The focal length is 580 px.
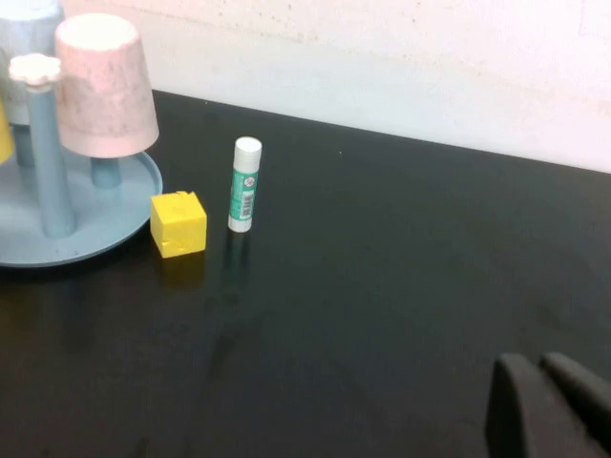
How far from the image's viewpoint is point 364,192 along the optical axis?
0.475m

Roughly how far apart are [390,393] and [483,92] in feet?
1.032

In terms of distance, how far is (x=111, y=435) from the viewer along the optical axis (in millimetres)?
285

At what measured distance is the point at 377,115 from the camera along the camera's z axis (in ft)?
1.793

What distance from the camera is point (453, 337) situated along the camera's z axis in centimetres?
37.4

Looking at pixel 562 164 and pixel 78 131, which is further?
pixel 562 164

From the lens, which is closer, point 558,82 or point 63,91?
point 63,91

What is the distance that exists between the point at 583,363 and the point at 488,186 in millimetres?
187

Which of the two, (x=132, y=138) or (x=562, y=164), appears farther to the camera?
(x=562, y=164)

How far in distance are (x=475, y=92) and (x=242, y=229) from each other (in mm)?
263

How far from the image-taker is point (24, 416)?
28.4 centimetres

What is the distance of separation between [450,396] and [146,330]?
0.593 feet

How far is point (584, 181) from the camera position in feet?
1.798

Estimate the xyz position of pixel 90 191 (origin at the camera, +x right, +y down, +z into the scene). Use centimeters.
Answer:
(-14.4, -3.1, 40.3)

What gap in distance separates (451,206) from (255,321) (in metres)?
0.214

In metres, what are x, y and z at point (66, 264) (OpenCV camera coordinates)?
(-0.144, 0.018, 0.361)

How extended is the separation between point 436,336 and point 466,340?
0.020m

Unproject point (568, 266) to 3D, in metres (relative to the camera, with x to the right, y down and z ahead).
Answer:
(0.209, 0.024, 0.449)

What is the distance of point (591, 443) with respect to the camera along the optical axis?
83 mm

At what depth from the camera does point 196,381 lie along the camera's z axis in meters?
0.316

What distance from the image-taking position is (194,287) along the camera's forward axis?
0.365 metres
